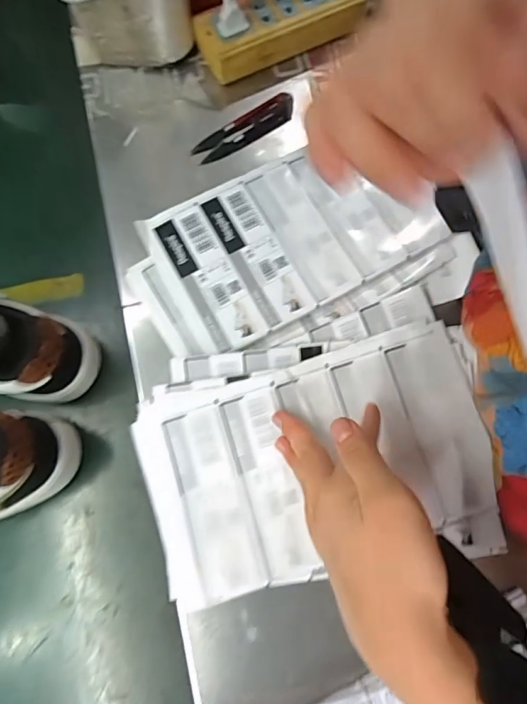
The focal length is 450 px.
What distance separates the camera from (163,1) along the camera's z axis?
1.232 ft

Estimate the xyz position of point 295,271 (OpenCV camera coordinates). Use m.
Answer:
(0.030, -0.066, 0.370)

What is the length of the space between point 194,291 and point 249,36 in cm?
23.5

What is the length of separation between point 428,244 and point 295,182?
0.415 feet

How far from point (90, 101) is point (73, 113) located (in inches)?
2.04

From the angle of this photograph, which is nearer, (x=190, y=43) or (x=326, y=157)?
(x=326, y=157)

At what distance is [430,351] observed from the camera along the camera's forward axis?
13.32 inches

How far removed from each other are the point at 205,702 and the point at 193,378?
216 millimetres

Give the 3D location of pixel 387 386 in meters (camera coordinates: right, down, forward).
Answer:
(0.096, 0.026, 0.335)

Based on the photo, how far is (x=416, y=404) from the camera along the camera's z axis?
33.2cm

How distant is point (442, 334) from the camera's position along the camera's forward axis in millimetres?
340

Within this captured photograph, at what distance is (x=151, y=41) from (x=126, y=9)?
0.03 meters

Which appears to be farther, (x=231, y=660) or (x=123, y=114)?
(x=123, y=114)

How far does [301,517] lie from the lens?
319 millimetres

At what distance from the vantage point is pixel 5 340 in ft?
1.23

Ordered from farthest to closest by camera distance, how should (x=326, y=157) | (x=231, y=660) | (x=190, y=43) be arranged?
(x=190, y=43)
(x=231, y=660)
(x=326, y=157)

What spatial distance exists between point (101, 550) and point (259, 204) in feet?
0.99

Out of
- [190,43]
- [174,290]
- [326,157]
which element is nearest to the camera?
[326,157]

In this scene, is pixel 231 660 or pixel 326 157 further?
pixel 231 660

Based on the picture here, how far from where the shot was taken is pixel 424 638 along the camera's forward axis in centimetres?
19.0

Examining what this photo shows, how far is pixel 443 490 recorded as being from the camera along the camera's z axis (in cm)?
31.6

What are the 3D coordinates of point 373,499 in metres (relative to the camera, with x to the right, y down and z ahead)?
(0.055, 0.072, 0.216)

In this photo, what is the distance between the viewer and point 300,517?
0.32 m
